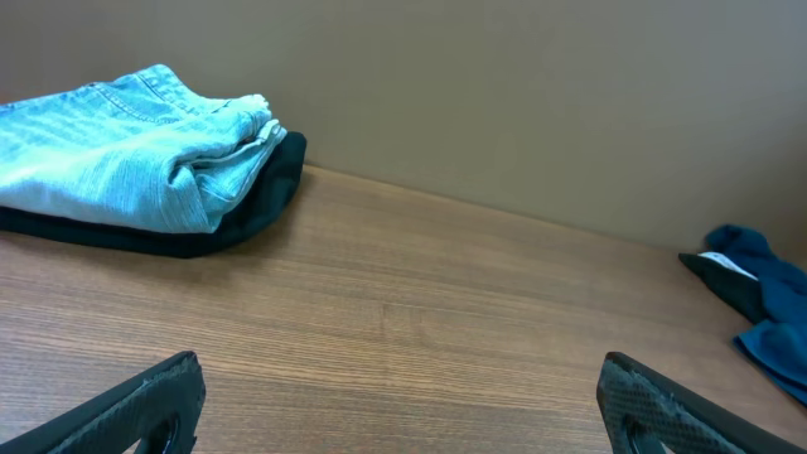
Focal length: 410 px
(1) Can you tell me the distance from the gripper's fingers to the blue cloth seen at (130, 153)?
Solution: It measures 11.8 inches.
